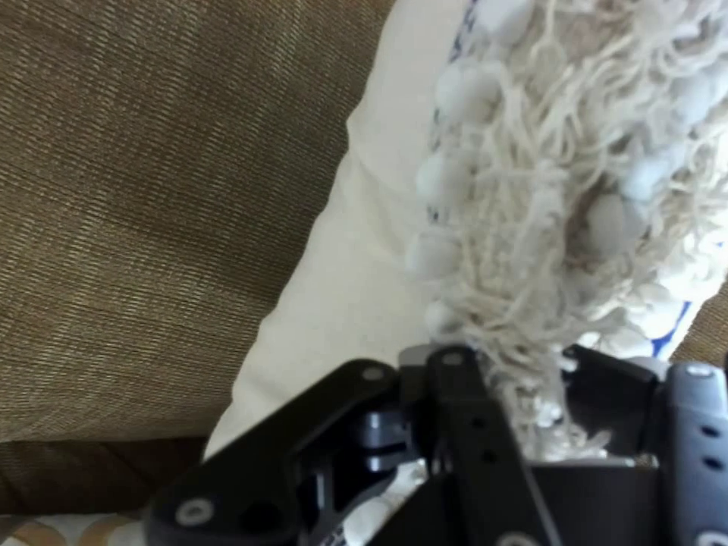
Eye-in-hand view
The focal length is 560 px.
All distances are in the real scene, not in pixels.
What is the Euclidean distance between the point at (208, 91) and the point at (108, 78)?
It comes to 6.0cm.

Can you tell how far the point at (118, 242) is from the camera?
It's 37.7cm away.

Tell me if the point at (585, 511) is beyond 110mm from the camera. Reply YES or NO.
NO

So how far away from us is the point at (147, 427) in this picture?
The point at (147, 427) sits about 49.6cm away.

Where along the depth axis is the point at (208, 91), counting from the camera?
37.2cm or so.

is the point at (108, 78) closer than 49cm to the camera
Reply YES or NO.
YES

